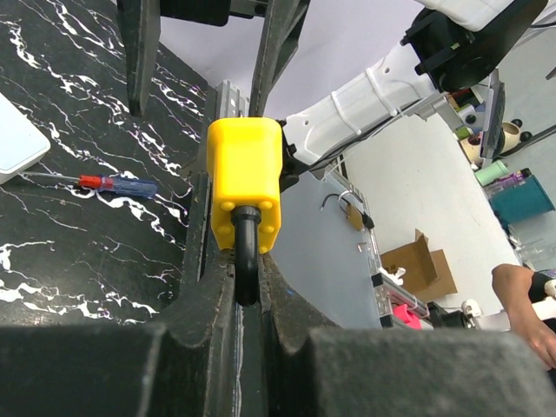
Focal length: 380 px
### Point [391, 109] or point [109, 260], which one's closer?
Point [109, 260]

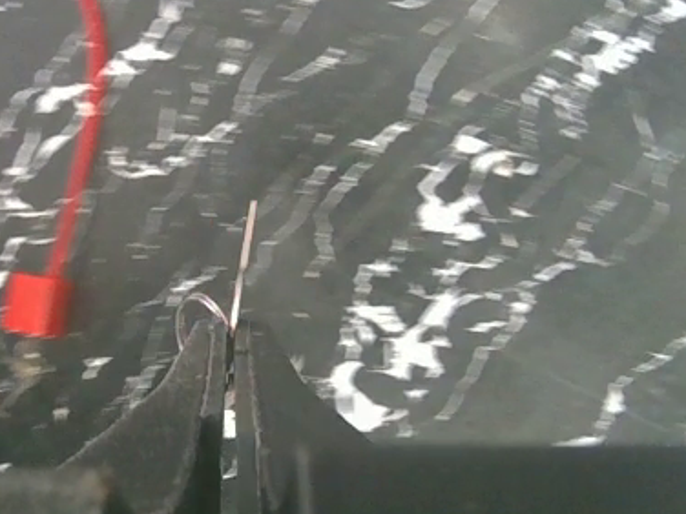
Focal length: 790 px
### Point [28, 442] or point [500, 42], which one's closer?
Point [500, 42]

